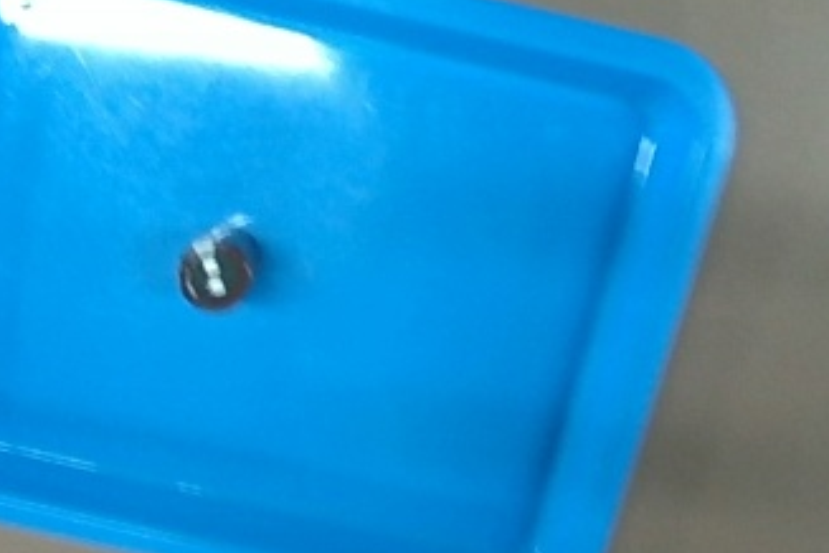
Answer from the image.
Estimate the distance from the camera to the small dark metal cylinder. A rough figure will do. ~16 inches
